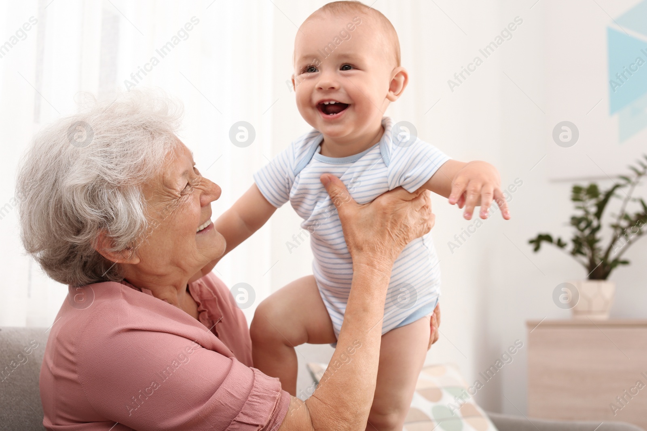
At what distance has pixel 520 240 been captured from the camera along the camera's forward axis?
3820 mm

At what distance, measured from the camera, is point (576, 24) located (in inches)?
144

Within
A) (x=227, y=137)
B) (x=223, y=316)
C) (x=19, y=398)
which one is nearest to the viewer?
(x=19, y=398)

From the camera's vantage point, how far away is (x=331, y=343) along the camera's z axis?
1.37 m

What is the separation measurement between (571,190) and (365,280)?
2827 mm

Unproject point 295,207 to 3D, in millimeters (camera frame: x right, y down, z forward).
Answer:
(-68, -18, 1300)

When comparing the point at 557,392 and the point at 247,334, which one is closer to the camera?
the point at 247,334

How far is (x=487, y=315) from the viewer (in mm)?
3822

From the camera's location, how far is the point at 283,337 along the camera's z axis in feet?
4.10

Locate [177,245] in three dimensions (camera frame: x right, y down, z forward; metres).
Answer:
(-0.30, 0.06, 1.12)

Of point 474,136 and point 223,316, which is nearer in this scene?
point 223,316

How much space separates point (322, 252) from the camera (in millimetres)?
1265

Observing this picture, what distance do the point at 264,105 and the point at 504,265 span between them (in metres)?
2.41

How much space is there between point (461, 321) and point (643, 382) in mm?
999

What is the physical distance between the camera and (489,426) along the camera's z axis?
2.13 metres

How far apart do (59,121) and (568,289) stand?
10.7 feet

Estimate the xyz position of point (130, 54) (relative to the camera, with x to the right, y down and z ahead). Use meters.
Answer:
(-0.59, -0.49, 1.66)

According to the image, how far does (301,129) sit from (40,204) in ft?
4.87

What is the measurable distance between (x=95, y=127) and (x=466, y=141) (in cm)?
290

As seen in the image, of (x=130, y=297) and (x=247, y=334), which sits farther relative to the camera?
(x=247, y=334)

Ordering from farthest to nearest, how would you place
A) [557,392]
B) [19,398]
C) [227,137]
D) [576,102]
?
1. [576,102]
2. [557,392]
3. [227,137]
4. [19,398]

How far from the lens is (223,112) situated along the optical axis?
2.03 metres

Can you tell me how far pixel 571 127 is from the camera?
3.69 metres
